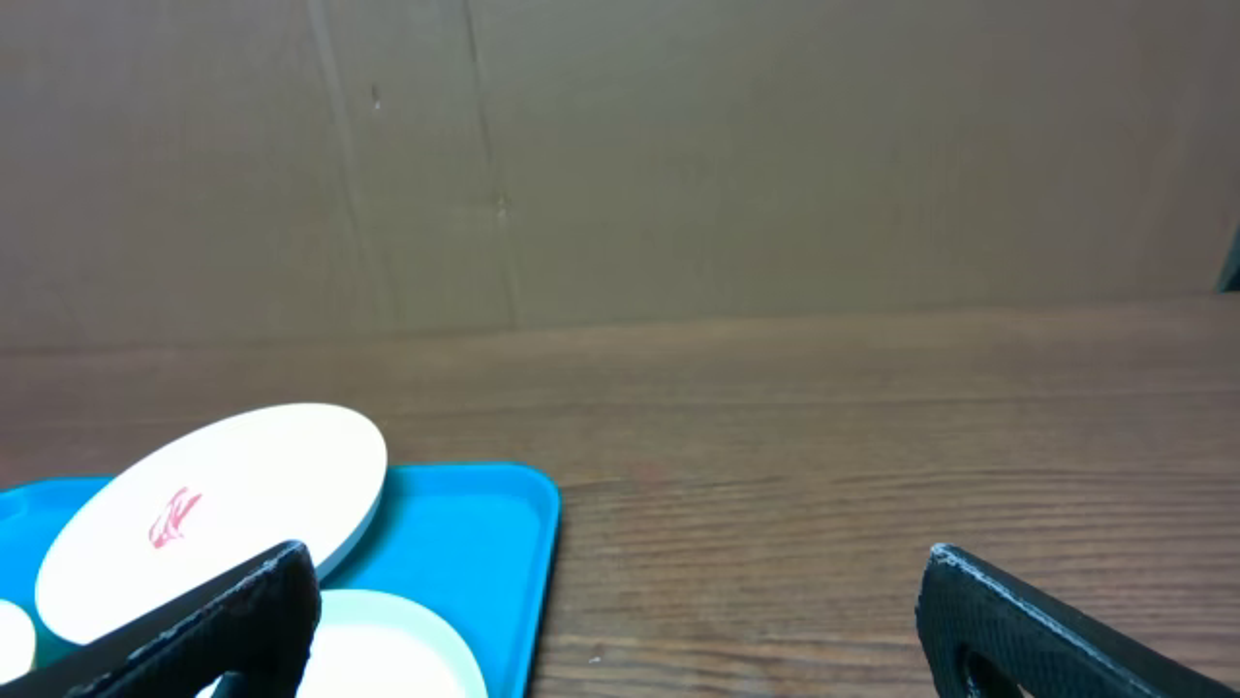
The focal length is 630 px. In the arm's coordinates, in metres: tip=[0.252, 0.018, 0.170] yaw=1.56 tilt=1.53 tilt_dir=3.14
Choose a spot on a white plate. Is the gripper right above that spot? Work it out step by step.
White plate: pixel (216, 508)
Where the gripper would land: below the picture
Error right in the picture ≈ -0.276 m
Error up in the picture ≈ 0.240 m
Picture right, in the arm's axes = (cos(yaw), sin(yaw)) = (cos(1.56), sin(1.56)) = (0.011, 1.000)
Picture up, in the arm's axes = (-sin(yaw), cos(yaw)) = (-1.000, 0.011)
Move = error right * picture right + error up * picture up = -0.276 * (0.011, 1.000) + 0.240 * (-1.000, 0.011) = (-0.243, -0.273) m
Target = tip + move = (0.252, 0.018) + (-0.243, -0.273) = (0.009, -0.255) m
Distance to move = sqrt((-0.243)^2 + (-0.273)^2) = 0.365 m
Lined up (within 0.02 m)? 0.365 >= 0.02, so no
